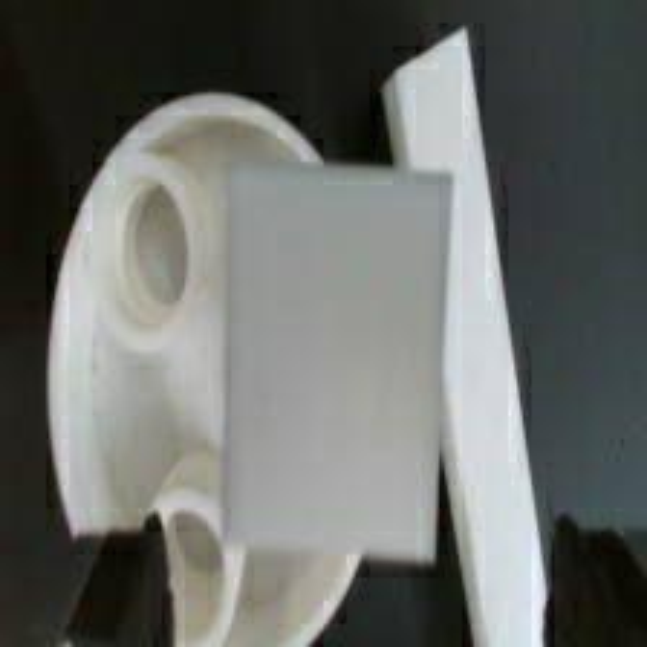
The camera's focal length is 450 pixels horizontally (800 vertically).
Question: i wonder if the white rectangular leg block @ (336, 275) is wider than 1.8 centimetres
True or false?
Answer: true

